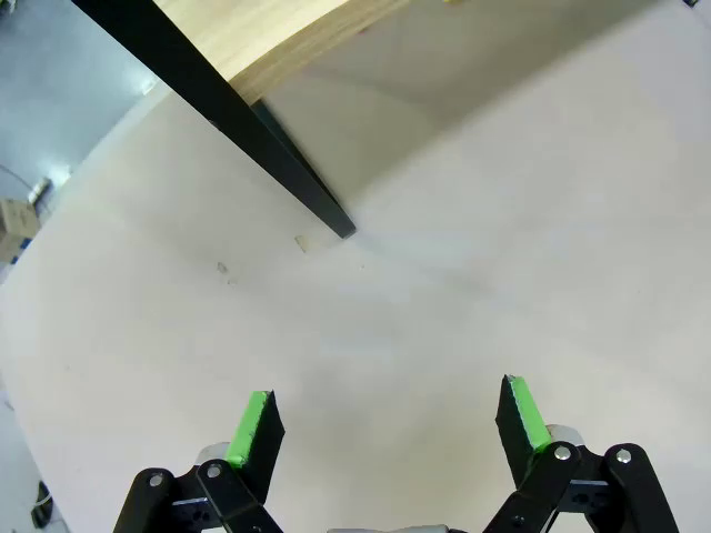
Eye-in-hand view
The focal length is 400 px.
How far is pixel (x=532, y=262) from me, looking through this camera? 9.2 inches.
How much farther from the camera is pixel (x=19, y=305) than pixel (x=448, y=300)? 3.0 inches.
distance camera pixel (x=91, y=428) 11.0 inches.
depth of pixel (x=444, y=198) 9.8 inches.
